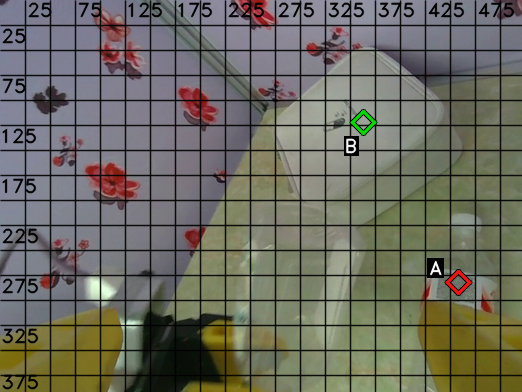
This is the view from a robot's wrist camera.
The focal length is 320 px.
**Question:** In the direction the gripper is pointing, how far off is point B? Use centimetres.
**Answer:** approximately 39.1 cm

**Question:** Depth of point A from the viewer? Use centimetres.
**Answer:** approximately 31.1 cm

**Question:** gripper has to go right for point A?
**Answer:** yes

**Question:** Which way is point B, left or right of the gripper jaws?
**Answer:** right

